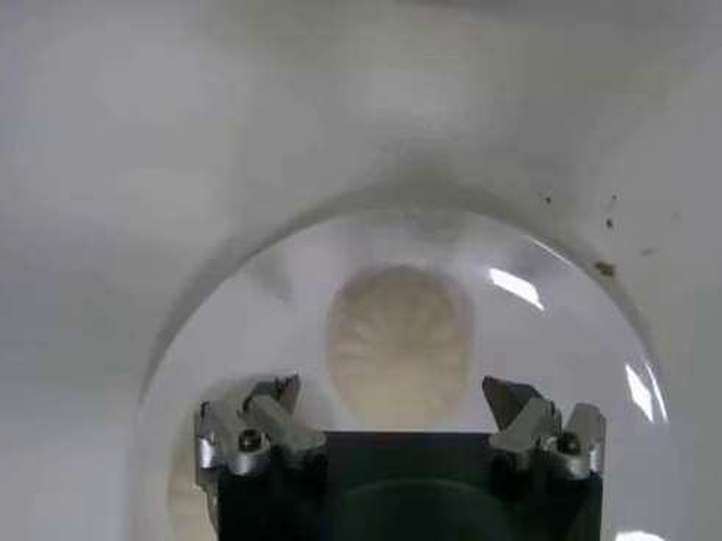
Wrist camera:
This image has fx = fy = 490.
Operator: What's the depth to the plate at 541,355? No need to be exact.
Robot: Around 12 in.
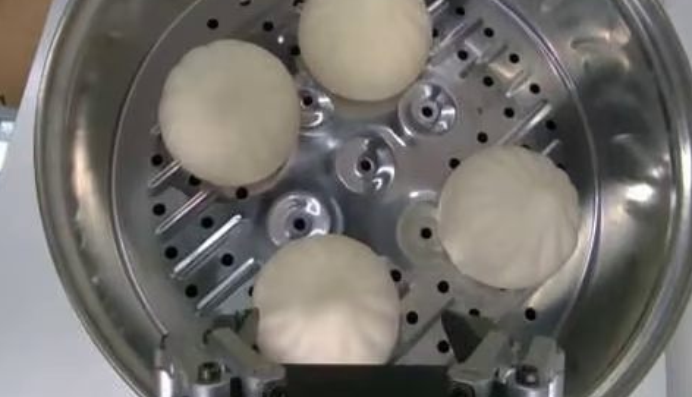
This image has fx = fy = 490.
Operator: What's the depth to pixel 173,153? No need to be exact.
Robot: Around 10 in.
